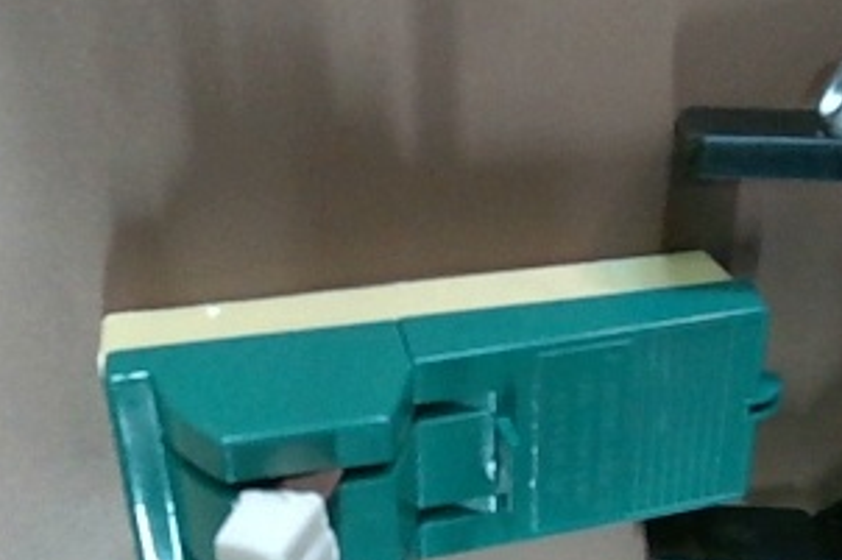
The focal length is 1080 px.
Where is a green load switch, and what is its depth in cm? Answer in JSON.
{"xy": [486, 410], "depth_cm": 18.9}
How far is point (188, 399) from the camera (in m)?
0.17
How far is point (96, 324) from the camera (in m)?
0.20
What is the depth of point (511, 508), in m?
0.20
